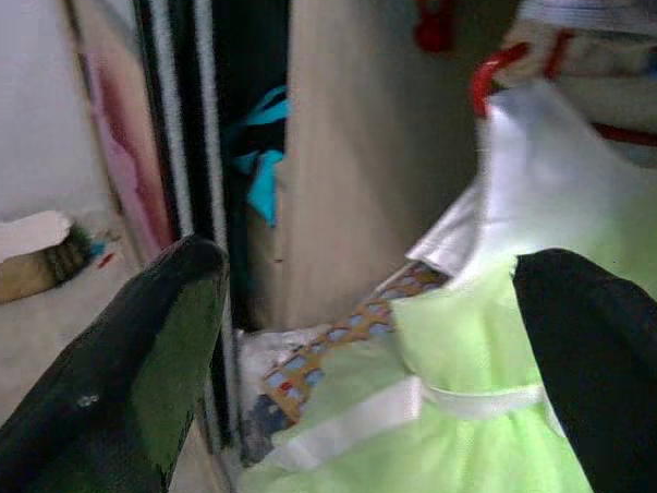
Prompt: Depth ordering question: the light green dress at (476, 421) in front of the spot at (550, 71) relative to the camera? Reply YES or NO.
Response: NO

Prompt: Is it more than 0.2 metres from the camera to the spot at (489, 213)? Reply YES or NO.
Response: YES

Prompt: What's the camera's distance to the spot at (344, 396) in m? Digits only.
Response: 0.367

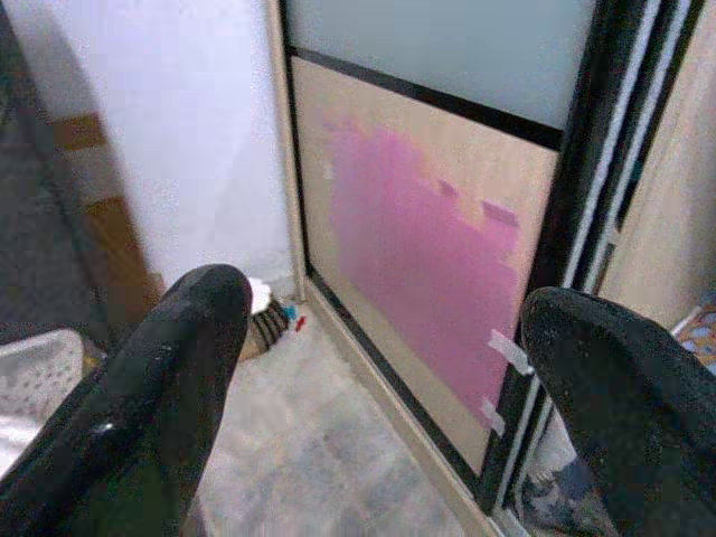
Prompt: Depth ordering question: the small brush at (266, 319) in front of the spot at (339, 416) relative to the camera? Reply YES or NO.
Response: NO

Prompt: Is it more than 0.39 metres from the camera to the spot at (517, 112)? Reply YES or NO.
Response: YES

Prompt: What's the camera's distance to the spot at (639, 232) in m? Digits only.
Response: 0.566

